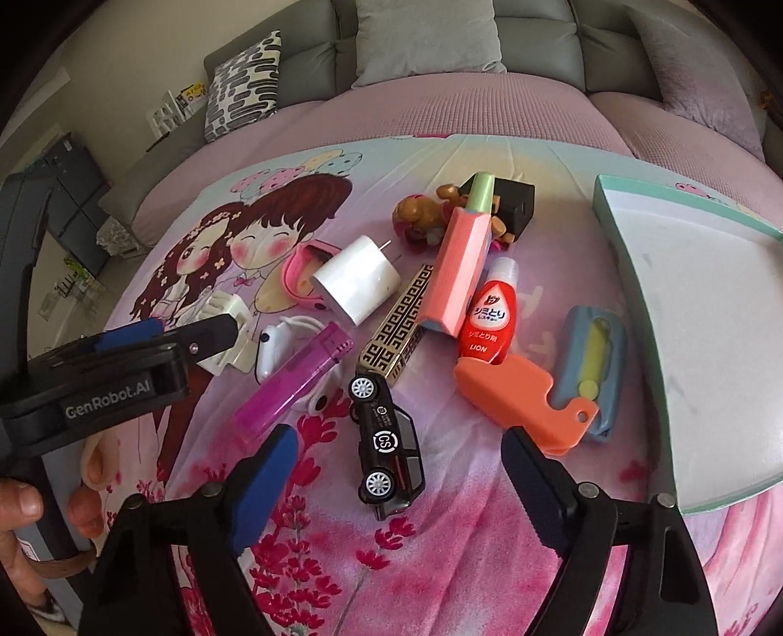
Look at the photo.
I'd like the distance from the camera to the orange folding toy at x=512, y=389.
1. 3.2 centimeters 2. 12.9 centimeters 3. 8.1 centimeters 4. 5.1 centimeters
2.
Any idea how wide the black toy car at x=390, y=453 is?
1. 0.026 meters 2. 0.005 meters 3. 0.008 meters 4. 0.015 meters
1.
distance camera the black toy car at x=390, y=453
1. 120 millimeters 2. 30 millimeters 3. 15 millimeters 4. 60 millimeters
1.
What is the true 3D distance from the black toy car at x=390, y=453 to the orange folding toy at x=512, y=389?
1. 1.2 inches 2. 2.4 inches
2.
